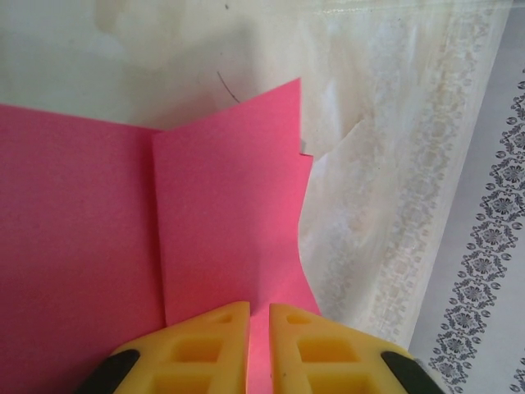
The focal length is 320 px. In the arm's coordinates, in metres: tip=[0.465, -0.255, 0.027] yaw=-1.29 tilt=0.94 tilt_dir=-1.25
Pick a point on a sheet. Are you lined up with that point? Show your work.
Sheet: at (221, 205)
Going straight down, the gripper lands at: (237, 305)
Gap right in the image ≈ -0.004 m
Gap up in the image ≈ 0.036 m
Image right, in the arm's axes = (cos(yaw), sin(yaw)) = (cos(-1.29), sin(-1.29)) = (0.277, -0.961)
Image up, in the arm's axes = (-sin(yaw), cos(yaw)) = (0.961, 0.277)
Move = gap right · image right + gap up · image up = -0.004 · (0.277, -0.961) + 0.036 · (0.961, 0.277) = (0.033, 0.014) m
Target = tip + move = (0.465, -0.255) + (0.033, 0.014) = (0.498, -0.241) m
Length of the move = √(0.033² + 0.014²) = 0.036 m
Lined up (within 0.02 m)? 0.036 ≥ 0.02, so no
